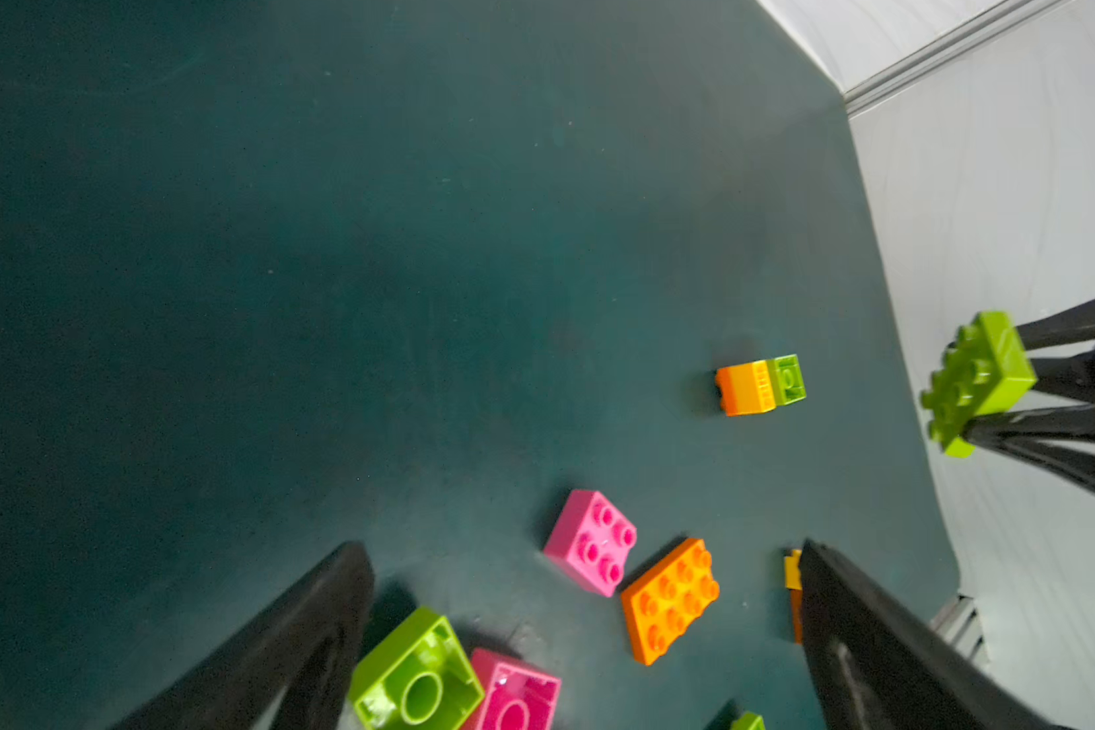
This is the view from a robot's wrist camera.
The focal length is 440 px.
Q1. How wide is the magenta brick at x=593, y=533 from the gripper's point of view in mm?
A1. 36mm

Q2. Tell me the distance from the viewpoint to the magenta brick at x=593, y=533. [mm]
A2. 198mm

